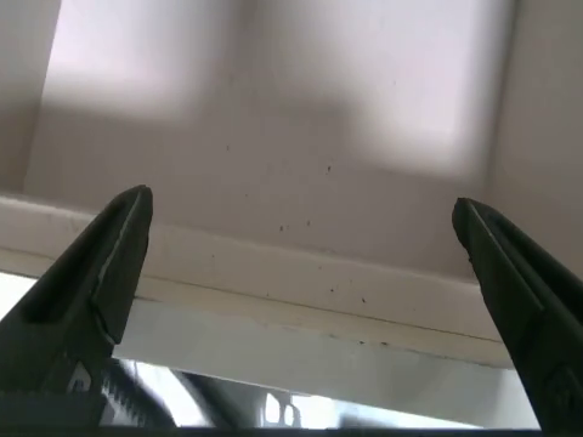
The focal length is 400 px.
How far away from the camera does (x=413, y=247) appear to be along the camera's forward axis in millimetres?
272

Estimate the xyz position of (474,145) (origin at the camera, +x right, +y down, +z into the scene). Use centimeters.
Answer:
(12.5, -5.0, 27.5)

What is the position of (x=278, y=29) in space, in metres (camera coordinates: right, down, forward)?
(-0.009, -0.131, 0.274)

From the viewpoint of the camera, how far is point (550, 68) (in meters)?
0.233

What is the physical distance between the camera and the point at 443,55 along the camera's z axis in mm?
275

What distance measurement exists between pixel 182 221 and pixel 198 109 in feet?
0.258

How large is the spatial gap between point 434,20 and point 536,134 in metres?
0.105

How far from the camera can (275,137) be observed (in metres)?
0.275

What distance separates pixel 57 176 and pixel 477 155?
29.2 centimetres

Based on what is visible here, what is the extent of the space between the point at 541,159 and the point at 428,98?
83 mm

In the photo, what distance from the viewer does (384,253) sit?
27.1 centimetres

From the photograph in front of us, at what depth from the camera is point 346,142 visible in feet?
0.902

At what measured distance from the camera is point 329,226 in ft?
0.897

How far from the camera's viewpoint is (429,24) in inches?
10.78

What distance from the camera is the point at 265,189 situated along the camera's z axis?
10.80 inches

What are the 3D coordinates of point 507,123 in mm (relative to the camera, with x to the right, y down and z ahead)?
(142, -63, 266)

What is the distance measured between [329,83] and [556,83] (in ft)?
0.436

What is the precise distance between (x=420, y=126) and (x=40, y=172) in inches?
10.53
